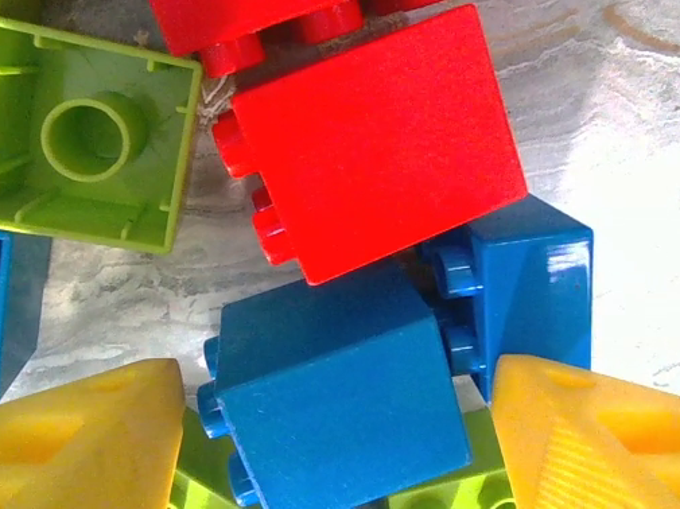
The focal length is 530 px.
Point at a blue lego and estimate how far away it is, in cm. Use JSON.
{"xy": [331, 393], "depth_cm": 8.2}
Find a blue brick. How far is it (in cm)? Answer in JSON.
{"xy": [512, 269], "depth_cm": 8.8}
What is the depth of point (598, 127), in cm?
11.8
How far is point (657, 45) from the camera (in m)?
0.116
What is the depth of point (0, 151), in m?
0.083
